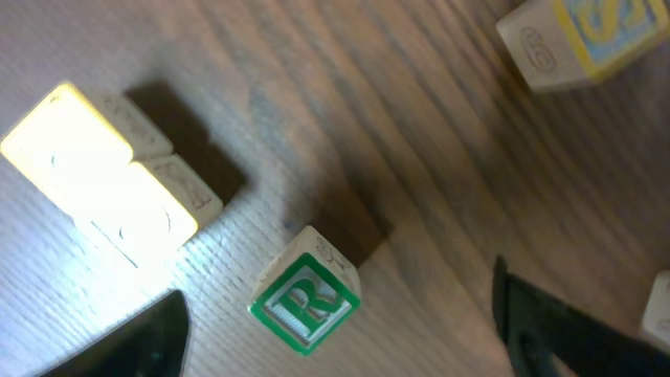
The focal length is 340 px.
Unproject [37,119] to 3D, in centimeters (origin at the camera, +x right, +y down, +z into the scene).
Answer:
(-9.0, -2.1, 10.3)

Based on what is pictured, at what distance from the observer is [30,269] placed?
14.2 cm

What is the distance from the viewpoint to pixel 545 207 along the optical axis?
144 mm

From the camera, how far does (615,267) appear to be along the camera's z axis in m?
0.150

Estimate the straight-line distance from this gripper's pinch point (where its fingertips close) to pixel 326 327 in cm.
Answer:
2.5

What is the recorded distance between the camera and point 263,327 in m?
0.149

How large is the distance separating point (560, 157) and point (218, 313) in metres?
0.160

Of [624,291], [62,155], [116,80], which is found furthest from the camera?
[624,291]

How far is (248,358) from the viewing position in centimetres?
15.2

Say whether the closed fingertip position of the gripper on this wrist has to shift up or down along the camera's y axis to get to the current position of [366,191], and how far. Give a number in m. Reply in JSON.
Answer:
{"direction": "up", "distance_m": 0.033}

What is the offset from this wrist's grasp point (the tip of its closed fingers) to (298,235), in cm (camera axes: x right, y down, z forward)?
(-1.3, -1.5, 4.4)

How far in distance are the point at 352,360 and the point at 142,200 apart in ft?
0.366

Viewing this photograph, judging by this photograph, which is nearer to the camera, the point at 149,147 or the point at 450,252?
the point at 149,147

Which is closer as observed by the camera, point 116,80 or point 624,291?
point 116,80

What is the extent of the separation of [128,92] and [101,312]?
95 mm

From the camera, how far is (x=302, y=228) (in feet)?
0.466

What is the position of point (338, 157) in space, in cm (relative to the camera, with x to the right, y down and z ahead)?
(0.3, -1.2, 13.7)

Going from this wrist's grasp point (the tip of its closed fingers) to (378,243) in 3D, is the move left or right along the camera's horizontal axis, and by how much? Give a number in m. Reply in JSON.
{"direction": "right", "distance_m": 0.020}

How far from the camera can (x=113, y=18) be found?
12.6cm

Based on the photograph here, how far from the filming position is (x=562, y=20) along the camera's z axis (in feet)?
0.338

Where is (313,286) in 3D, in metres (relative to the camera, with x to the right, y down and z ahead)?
(-0.006, 0.033, 0.113)

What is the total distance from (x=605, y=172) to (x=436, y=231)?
0.076 m

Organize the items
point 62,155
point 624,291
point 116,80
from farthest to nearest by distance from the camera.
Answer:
1. point 624,291
2. point 116,80
3. point 62,155

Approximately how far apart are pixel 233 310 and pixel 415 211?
0.292ft

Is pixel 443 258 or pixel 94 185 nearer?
pixel 94 185

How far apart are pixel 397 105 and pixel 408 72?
0.013 m

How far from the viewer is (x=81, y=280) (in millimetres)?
143
